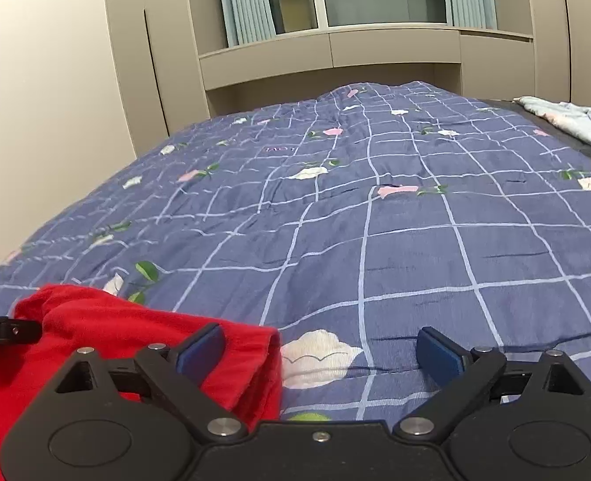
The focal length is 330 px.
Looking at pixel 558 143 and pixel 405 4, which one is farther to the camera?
pixel 405 4

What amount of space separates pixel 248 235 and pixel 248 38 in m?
1.93

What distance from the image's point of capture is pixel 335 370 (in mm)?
147

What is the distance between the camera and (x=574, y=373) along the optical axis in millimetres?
60

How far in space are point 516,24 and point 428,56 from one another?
0.70m

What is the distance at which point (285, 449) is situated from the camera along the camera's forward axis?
1.95 inches

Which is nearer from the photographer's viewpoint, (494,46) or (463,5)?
(494,46)

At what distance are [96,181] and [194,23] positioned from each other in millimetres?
958

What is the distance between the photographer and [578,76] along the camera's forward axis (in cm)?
116.8

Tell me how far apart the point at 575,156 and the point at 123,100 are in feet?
6.65

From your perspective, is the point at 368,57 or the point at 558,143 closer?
the point at 558,143

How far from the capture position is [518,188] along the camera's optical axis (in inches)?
10.66

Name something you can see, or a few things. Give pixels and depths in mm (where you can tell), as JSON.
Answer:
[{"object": "red garment", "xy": [97, 327]}, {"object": "quilt", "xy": [405, 257], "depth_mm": 203}]

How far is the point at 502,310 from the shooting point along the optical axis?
0.15 meters

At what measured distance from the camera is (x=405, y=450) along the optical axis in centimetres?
4.7

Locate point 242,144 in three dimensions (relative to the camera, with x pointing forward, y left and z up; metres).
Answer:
(0.643, 0.109, 0.194)

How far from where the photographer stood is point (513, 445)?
0.135ft

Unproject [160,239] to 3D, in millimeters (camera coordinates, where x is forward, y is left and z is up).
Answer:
(322, 140, 2)
